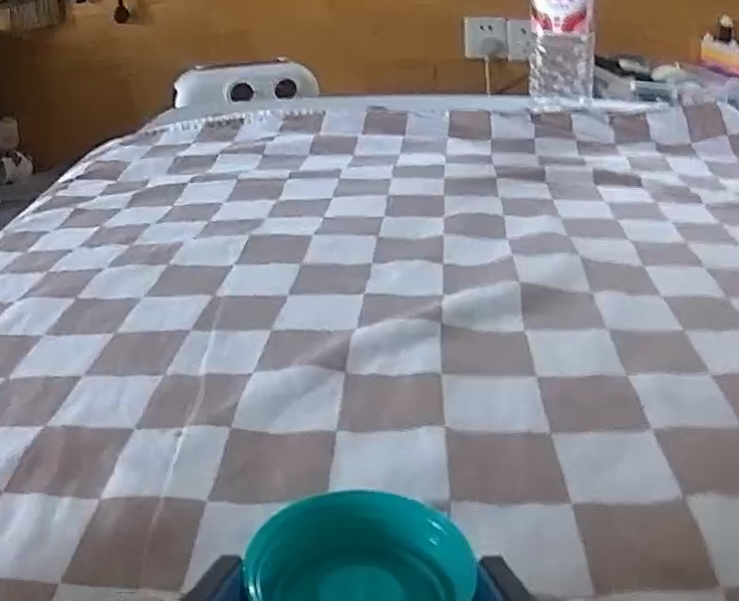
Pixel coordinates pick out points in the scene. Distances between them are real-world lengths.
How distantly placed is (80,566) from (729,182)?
539mm

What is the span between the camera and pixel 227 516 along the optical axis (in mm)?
214

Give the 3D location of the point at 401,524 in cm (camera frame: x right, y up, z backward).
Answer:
(0.6, -4.2, -13.8)

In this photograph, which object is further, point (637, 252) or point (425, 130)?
point (425, 130)

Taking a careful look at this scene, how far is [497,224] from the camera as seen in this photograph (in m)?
0.447

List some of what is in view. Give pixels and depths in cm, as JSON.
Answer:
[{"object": "teal bottle cap", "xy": [359, 588], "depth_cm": 13.2}]

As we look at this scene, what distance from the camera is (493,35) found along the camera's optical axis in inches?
55.44

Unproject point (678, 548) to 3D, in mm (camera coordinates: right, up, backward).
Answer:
(90, -69, -194)

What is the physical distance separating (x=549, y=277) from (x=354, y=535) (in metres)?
0.256

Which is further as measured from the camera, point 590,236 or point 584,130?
point 584,130

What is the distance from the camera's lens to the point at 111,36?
1.403 m

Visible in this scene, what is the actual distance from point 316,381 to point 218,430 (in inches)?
1.80

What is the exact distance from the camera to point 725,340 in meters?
0.311

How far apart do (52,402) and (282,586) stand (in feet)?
0.594

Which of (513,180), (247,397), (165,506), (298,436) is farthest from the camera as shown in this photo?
(513,180)

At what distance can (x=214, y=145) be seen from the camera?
0.639 meters

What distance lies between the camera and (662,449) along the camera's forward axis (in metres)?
0.238

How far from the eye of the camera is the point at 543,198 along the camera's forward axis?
1.617ft
